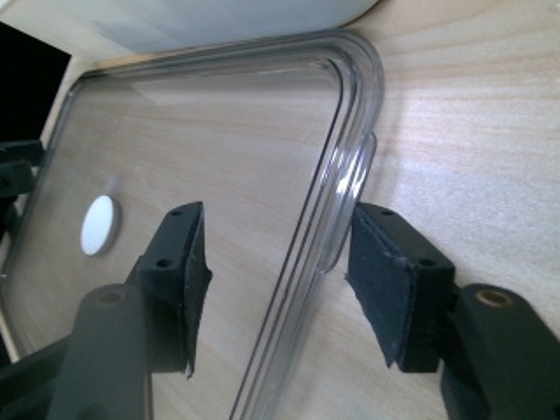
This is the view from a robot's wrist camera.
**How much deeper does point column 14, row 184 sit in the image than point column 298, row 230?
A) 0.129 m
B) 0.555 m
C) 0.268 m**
A

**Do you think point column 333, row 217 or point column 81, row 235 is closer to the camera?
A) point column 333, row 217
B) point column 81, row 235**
A

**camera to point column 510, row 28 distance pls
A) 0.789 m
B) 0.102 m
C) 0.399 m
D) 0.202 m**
B

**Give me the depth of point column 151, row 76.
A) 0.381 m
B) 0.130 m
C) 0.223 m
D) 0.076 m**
C

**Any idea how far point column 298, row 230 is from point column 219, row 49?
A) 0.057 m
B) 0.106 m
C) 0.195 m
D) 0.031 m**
B

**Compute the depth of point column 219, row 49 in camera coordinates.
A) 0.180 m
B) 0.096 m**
A

